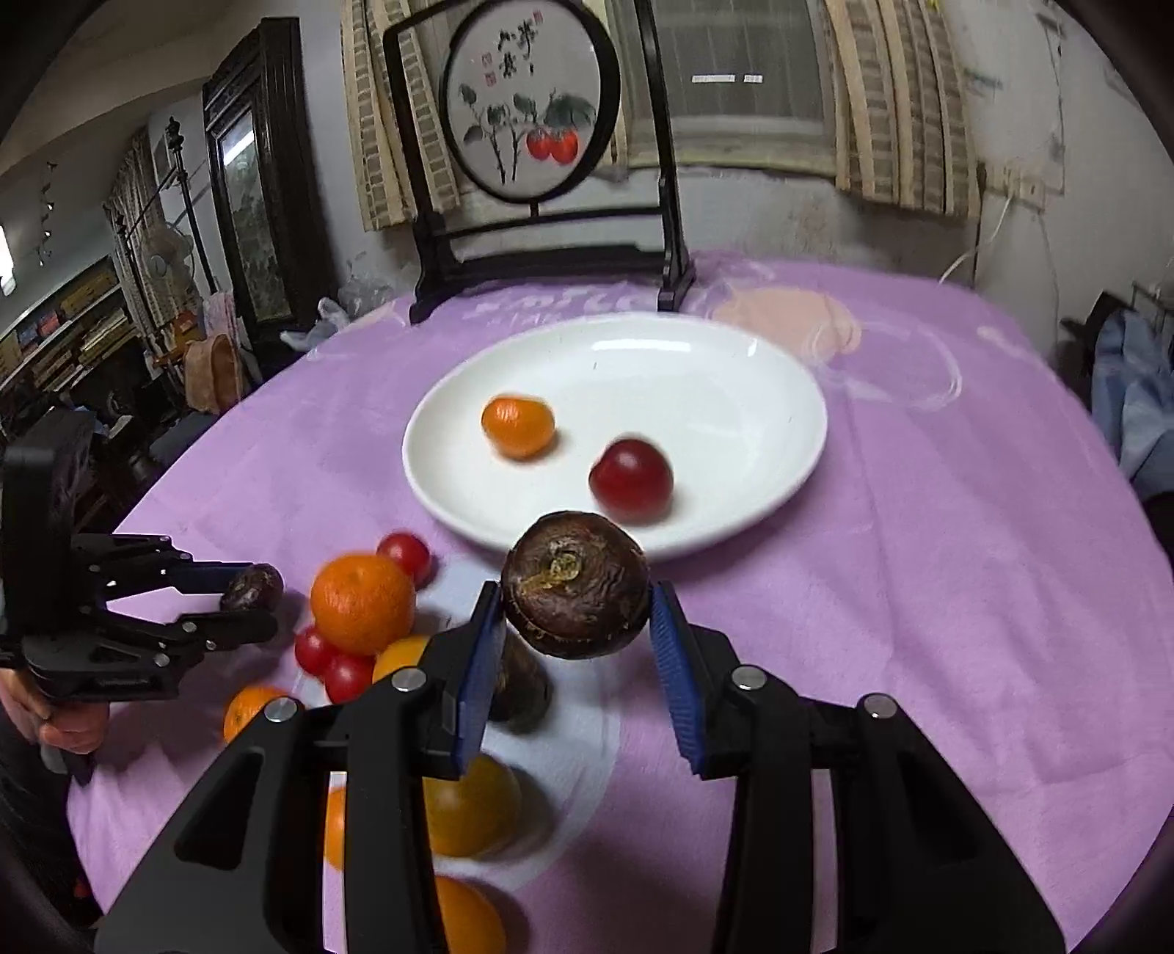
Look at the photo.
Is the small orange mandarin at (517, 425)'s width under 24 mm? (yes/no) No.
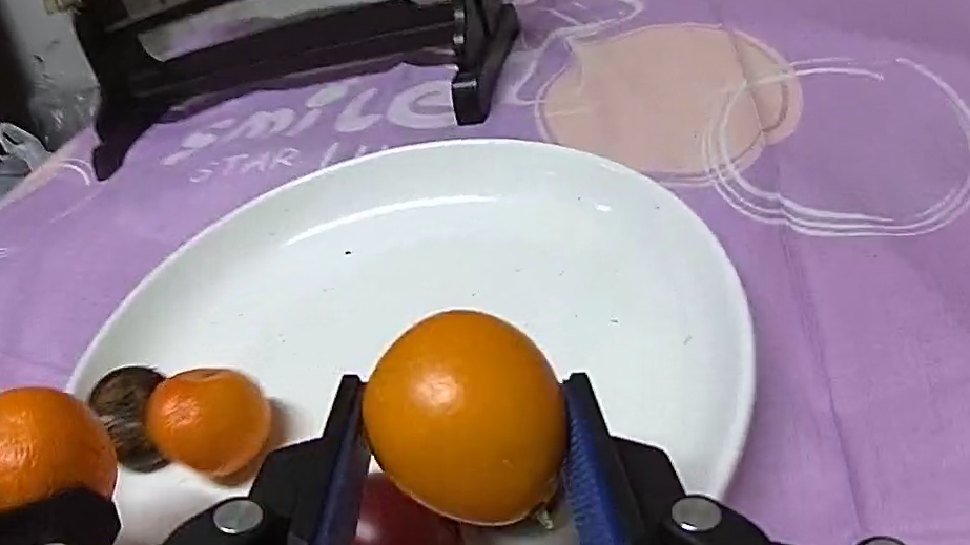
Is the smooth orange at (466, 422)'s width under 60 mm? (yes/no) Yes.
